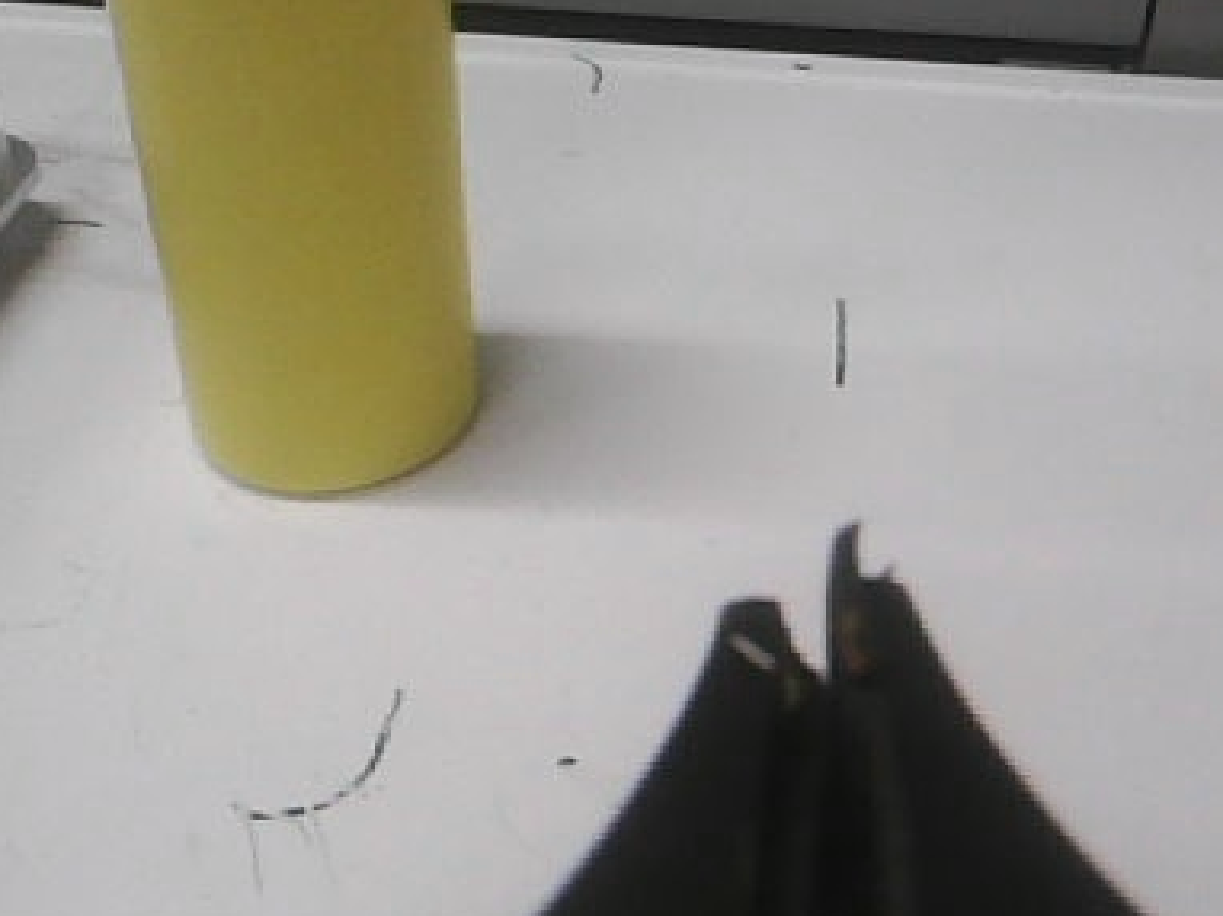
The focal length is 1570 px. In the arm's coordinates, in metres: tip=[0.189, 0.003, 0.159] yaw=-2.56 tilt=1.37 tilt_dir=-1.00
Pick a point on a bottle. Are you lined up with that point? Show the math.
Bottle: pixel (283, 68)
Spot straight below the gripper: below the image
Gap right in the image: about -0.094 m
Gap up in the image: about 0.181 m
Image right, in the arm's axes = (cos(yaw), sin(yaw)) = (cos(-2.56), sin(-2.56)) = (-0.836, -0.549)
Image up, in the arm's axes = (-sin(yaw), cos(yaw)) = (0.549, -0.836)
Move = gap right * image right + gap up * image up = -0.094 * (-0.836, -0.549) + 0.181 * (0.549, -0.836) = (0.178, -0.100) m
New position = tip + move = (0.189, 0.003) + (0.178, -0.100) = (0.367, -0.097) m
Distance to move = sqrt(0.178^2 + (-0.100)^2) = 0.204 m
Lined up (within 0.02 m)? 0.204 >= 0.02, so no
